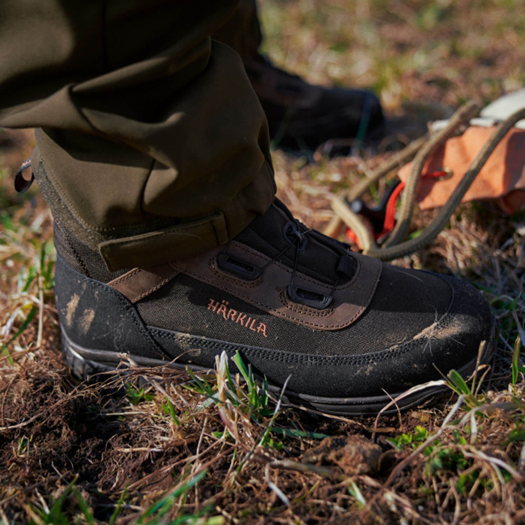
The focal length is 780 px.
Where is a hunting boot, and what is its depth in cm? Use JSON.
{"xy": [275, 314], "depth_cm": 55.5}
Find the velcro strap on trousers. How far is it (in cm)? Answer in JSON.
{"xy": [165, 243], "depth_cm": 51.8}
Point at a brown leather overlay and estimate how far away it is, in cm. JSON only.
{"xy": [279, 284], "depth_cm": 55.3}
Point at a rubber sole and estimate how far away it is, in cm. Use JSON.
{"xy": [329, 406], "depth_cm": 55.9}
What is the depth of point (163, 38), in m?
0.47
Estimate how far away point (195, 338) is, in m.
0.56
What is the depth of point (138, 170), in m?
0.49
